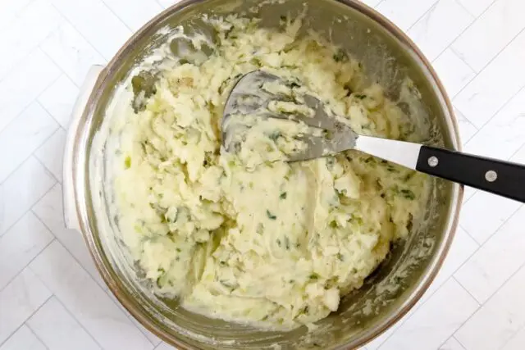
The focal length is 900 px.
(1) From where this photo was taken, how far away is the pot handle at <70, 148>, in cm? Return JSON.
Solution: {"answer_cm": 55.1}
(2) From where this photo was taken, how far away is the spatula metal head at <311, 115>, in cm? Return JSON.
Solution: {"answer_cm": 59.2}
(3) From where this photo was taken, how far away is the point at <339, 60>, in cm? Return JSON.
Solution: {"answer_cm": 60.0}
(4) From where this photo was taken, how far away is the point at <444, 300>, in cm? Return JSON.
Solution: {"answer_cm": 62.8}
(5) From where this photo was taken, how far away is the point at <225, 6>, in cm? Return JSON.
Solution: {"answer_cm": 57.9}
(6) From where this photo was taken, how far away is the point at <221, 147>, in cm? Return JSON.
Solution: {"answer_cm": 59.7}
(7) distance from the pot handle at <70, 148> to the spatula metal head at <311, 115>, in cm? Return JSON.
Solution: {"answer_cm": 15.6}
